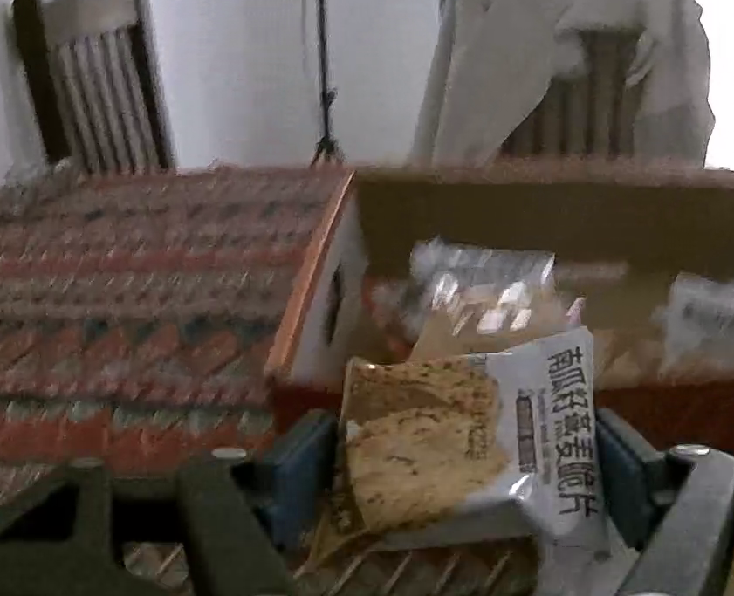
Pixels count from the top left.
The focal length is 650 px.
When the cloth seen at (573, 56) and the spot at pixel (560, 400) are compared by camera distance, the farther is the cloth seen at (573, 56).
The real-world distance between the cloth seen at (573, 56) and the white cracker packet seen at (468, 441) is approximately 113.2 cm.
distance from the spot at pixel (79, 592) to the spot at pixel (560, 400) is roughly 10.0 cm
